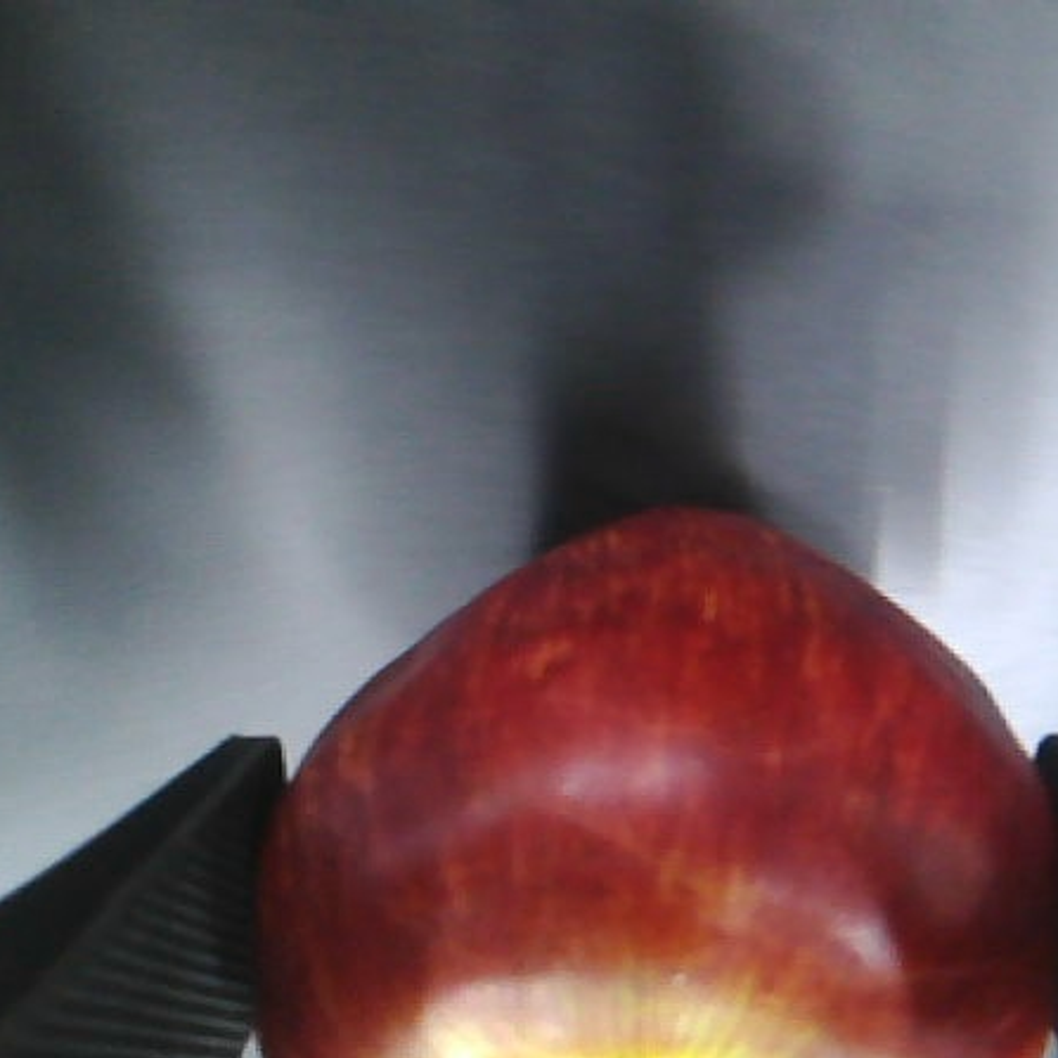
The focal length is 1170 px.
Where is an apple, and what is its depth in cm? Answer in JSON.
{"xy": [673, 850], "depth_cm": 9.1}
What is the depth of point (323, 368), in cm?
16.4
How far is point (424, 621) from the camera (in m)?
0.175
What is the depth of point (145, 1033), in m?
0.089
